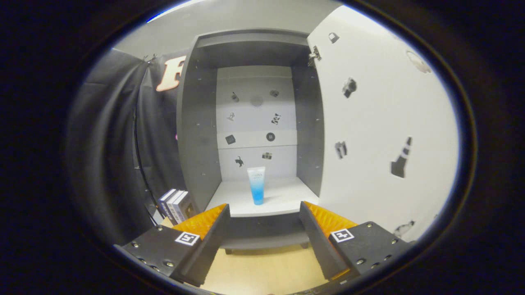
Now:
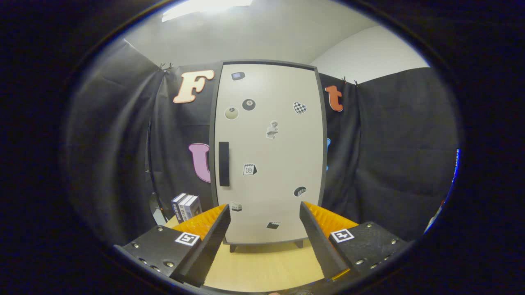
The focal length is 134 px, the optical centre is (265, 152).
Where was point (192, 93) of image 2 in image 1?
[175, 79]
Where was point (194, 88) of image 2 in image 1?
[178, 73]
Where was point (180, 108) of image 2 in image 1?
[164, 96]
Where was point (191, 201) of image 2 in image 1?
[180, 199]
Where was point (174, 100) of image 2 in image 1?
[158, 88]
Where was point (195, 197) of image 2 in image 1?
[185, 193]
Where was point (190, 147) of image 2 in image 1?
[177, 137]
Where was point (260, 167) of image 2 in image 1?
[245, 158]
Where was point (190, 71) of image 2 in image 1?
[174, 58]
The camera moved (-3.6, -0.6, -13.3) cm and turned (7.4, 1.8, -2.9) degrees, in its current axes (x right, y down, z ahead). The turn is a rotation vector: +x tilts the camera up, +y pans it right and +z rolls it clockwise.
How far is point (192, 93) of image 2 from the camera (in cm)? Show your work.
Match in image 1: (175, 79)
Lens distortion: too large to triangulate
Estimated depth ≈ 74.7 cm
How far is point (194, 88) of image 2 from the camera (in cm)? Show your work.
Match in image 1: (178, 73)
Lens distortion: too large to triangulate
Estimated depth ≈ 74.6 cm
